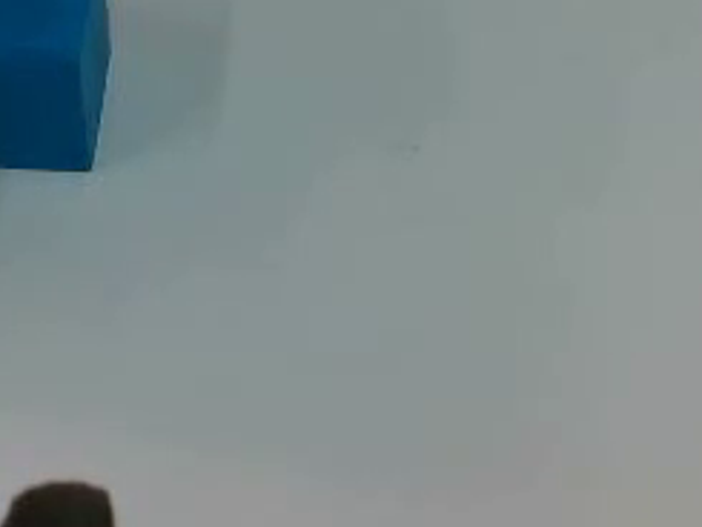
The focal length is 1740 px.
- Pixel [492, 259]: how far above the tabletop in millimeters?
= 0
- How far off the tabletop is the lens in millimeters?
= 388
